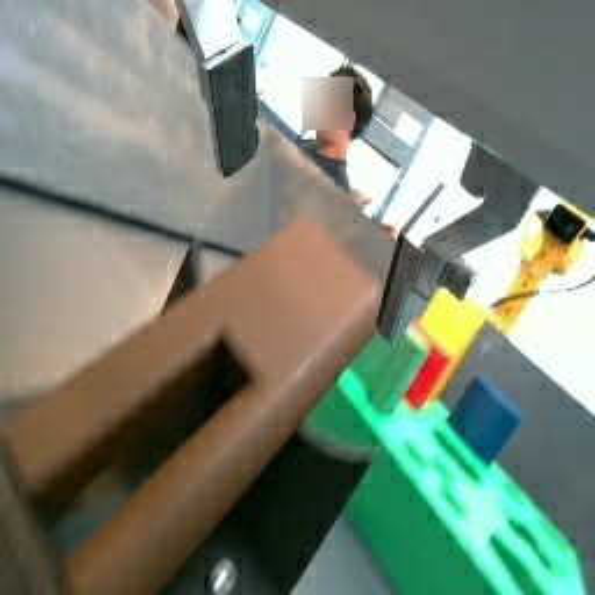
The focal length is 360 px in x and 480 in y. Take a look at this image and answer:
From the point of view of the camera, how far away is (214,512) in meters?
0.123

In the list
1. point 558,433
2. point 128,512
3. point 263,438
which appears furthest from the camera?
point 558,433

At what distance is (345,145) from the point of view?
1414 millimetres

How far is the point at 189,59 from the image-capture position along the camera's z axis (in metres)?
0.481

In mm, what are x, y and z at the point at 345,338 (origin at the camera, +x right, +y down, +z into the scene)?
(25, 14, 164)

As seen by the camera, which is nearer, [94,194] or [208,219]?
[94,194]

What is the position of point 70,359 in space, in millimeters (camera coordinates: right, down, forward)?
(-118, 25, 193)

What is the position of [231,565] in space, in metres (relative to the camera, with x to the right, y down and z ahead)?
(-0.025, 0.084, 0.149)

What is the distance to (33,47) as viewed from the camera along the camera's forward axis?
0.295m

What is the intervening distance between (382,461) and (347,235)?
40.4 cm

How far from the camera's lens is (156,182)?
1.309ft

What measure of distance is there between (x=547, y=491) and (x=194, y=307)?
52.1 cm

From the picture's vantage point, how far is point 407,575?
22.3 cm

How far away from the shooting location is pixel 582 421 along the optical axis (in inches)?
18.37

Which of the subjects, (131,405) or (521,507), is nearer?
(131,405)

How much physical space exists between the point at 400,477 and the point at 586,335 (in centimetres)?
238.0

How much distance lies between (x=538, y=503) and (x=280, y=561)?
0.461 meters

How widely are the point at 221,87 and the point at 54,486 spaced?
0.424ft

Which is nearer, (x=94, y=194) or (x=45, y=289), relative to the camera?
(x=45, y=289)

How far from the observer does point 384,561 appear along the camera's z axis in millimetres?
233

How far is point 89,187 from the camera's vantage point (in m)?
0.324

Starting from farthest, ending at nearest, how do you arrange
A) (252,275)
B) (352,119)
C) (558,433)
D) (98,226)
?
(352,119) → (558,433) → (98,226) → (252,275)

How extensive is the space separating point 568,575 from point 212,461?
321 millimetres
